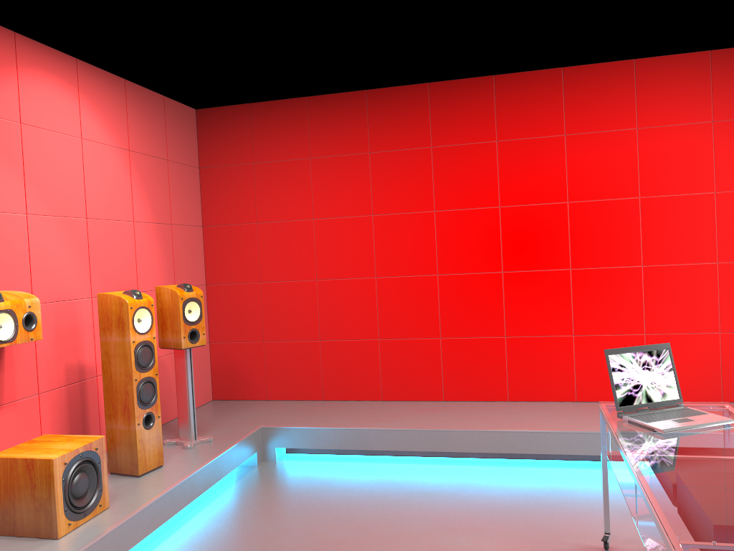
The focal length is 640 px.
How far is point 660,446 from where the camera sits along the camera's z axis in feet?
7.48

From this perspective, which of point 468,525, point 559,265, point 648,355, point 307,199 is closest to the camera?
point 648,355

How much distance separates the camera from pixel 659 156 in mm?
4582

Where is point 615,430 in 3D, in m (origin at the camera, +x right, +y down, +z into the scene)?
(0.98, 0.61, 2.50)

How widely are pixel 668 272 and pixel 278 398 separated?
3.20 meters

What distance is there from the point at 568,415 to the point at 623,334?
772 mm

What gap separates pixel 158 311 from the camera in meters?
4.17

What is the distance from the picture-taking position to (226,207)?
17.7ft

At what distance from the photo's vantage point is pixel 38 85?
364 centimetres

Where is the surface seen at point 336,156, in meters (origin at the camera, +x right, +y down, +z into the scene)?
(-0.25, -0.97, 5.15)

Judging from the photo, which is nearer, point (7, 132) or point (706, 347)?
point (7, 132)

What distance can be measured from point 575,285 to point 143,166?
3304mm

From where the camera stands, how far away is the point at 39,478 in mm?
2803

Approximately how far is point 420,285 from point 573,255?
3.86ft

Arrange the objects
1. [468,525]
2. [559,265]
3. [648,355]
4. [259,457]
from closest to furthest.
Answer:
[648,355], [468,525], [259,457], [559,265]

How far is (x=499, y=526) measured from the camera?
327 cm

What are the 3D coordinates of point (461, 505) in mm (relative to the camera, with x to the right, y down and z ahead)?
(530, 1292, 3575)

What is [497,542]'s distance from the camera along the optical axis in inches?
122

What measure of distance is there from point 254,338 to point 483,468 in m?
2.23

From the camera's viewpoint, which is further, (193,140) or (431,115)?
(193,140)

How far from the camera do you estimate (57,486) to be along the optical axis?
110 inches

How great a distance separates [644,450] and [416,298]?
289 centimetres

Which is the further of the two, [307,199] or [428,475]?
[307,199]
